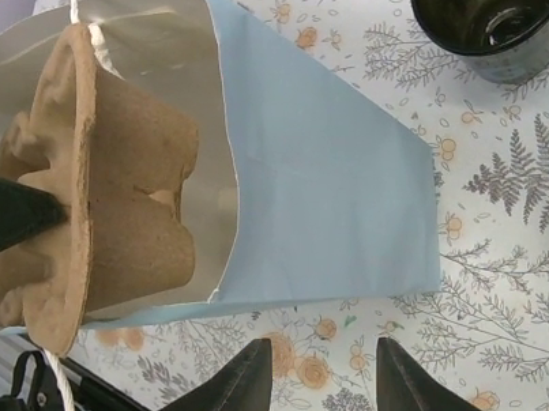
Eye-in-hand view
Is nudging the black coffee cup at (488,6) to the right in the camera frame the way to close the gap between it and the gripper? no
From the camera's point of view, which way should the gripper move to get away from the black coffee cup, right or left? left
